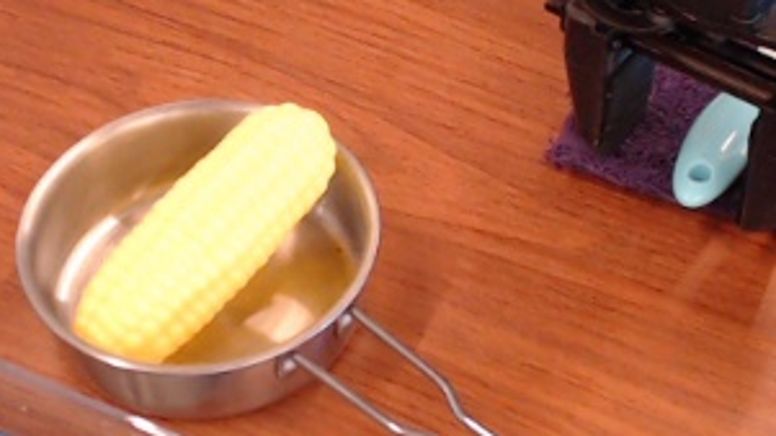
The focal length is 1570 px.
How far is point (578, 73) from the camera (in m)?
0.442
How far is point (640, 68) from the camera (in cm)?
45.3
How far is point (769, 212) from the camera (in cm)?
42.5
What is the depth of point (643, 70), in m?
0.456
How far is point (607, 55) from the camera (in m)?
0.430
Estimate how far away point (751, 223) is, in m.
0.433
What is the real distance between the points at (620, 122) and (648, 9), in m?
0.040
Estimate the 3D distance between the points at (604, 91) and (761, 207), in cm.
5.4
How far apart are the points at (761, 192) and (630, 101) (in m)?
0.054
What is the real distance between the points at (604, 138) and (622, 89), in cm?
1.6
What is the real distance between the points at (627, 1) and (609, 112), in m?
0.034
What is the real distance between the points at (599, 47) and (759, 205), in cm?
6.1
